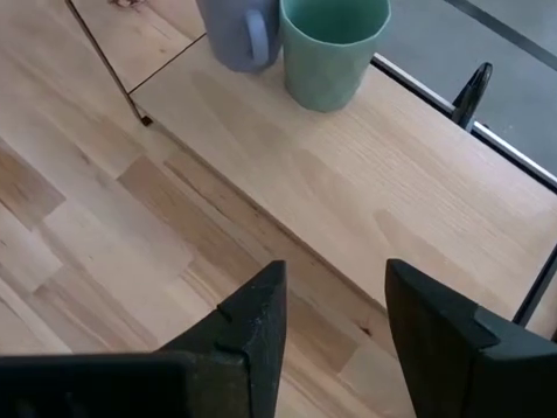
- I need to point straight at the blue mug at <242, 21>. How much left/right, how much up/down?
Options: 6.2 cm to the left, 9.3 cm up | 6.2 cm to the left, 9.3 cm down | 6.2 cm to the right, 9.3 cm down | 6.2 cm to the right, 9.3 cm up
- 6.2 cm to the left, 9.3 cm up
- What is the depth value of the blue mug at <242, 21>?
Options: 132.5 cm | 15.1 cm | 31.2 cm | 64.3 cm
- 31.2 cm
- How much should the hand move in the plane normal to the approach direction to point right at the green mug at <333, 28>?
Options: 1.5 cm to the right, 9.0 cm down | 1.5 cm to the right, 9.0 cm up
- 1.5 cm to the right, 9.0 cm up
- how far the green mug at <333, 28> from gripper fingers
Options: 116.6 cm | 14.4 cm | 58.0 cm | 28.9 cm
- 28.9 cm
